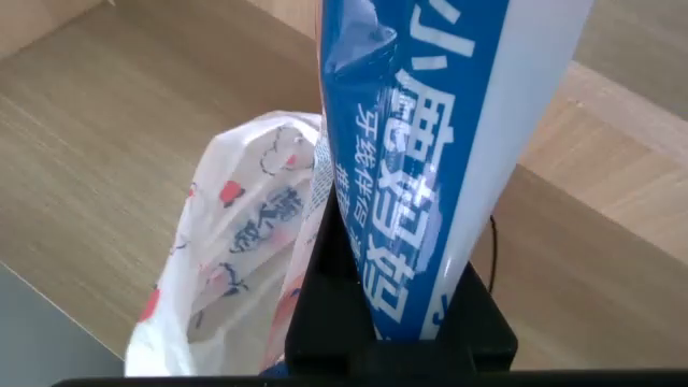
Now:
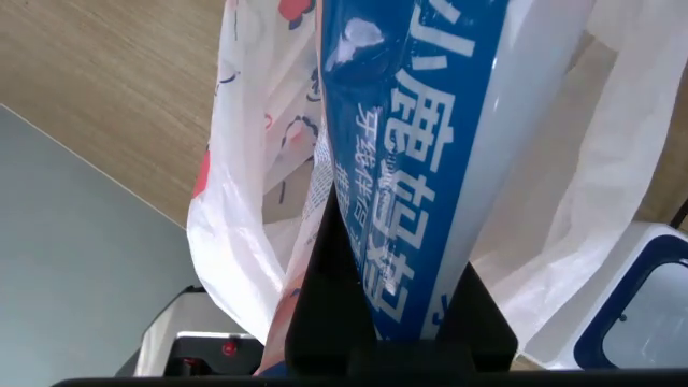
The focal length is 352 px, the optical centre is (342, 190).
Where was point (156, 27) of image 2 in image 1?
[114, 179]
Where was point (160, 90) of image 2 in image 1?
[106, 226]
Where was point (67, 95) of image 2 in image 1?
[20, 221]
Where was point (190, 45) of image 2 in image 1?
[139, 196]
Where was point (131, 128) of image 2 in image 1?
[73, 252]
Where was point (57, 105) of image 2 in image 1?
[7, 228]
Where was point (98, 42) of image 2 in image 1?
[61, 184]
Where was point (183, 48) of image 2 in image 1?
[132, 197]
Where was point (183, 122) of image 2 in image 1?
[120, 251]
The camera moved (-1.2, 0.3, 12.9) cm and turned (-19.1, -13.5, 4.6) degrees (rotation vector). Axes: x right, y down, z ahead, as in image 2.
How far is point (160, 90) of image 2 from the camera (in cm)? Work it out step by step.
Same point in image 1: (106, 226)
Lens distortion: small
Without the rotation = (106, 226) rotated by (19.1, 13.5, -4.6) degrees = (208, 123)
Shift in x = 208 - 160 = 48 px
Pixels from centre = 208 - 342 = -134 px
Depth = (focal length * move right - pixels from centre * move ahead) / shift = (352 * (-1.2) - (-134) * 12.9) / 48 = (-422.4 - (-1728.6)) / 48 = 1306.2 / 48 = 27.2 cm
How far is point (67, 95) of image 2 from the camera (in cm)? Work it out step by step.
Same point in image 1: (20, 221)
Lens distortion: small
Without the rotation = (20, 221) rotated by (19.1, 13.5, -4.6) degrees = (143, 125)
Shift in x = 143 - 67 = 76 px
Pixels from centre = 143 - 342 = -199 px
Depth = (focal length * move right - pixels from centre * move ahead) / shift = (352 * (-1.2) - (-199) * 12.9) / 76 = (-422.4 - (-2567.1)) / 76 = 2144.7 / 76 = 28.2 cm
